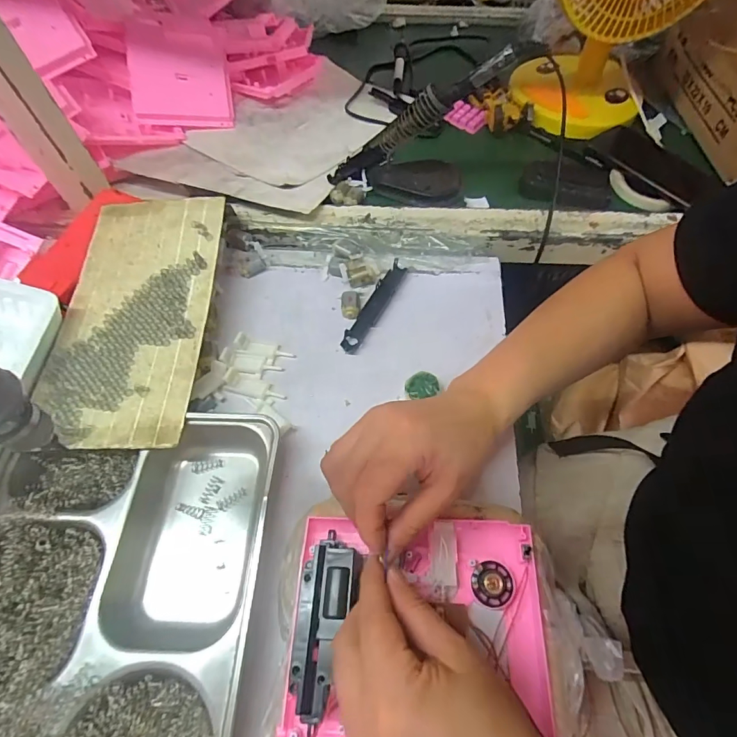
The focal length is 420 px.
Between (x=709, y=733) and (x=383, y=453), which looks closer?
(x=383, y=453)

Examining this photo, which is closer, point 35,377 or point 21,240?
point 35,377

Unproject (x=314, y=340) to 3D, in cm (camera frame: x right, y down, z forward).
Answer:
(-5.4, -3.0, 44.2)

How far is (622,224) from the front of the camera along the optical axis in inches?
18.94

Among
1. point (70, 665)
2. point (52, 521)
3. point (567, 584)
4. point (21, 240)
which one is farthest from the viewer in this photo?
point (21, 240)

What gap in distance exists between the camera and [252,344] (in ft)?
1.425

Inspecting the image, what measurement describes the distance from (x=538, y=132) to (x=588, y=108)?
0.235 ft

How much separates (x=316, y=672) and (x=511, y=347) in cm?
25.7

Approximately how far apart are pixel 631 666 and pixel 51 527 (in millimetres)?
462

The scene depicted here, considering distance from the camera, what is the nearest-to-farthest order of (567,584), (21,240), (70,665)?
(70,665)
(567,584)
(21,240)

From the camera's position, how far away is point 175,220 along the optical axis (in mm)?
450

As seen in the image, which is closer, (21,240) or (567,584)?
(567,584)

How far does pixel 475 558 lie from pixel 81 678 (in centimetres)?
26.5

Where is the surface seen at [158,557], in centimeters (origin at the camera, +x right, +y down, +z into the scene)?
(-16.2, 14.7, 34.3)

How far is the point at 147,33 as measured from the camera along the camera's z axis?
59.4cm

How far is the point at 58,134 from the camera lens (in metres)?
0.432

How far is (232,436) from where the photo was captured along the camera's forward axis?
38.6 centimetres

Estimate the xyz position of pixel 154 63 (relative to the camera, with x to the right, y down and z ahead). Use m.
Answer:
(-0.295, -0.425, 0.593)

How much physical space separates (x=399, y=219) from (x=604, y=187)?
0.259m

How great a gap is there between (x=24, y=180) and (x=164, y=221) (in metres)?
0.164

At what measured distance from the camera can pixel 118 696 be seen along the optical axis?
0.282 metres

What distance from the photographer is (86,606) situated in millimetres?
310

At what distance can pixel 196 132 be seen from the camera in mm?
604
